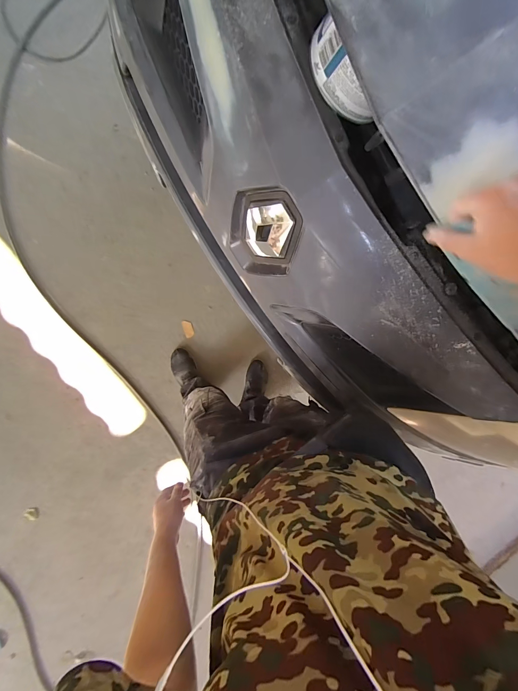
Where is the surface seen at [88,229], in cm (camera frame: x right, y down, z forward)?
(-68.3, -46.2, 119.3)

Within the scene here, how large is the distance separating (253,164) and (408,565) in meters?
0.525

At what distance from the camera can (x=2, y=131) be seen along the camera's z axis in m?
1.121

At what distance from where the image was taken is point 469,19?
279 mm

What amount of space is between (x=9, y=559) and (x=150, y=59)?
1.702 meters

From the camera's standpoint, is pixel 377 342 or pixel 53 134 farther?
pixel 53 134

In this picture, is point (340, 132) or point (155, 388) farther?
point (155, 388)

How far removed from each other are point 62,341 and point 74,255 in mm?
382

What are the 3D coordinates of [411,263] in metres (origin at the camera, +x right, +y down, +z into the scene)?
(0.223, -0.119, 0.436)

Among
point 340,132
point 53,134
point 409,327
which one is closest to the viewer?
point 340,132

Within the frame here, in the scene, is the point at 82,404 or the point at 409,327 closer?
the point at 409,327

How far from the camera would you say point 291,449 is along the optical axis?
1.741 feet

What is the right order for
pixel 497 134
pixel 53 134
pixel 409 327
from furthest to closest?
1. pixel 53 134
2. pixel 409 327
3. pixel 497 134

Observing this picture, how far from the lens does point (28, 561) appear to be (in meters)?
1.211

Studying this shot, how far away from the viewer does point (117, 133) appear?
1.152 m

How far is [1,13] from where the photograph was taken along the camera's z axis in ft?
3.623

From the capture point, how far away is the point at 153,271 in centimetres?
122.8

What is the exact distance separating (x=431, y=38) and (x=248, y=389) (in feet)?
3.659

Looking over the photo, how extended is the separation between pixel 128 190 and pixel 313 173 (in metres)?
1.064

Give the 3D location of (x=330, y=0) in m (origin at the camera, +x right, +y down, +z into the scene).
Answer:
(0.071, -0.340, 0.295)

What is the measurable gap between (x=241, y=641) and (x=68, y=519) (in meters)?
1.368

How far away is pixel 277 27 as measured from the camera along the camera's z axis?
38.1 centimetres

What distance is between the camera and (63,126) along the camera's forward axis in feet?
3.793
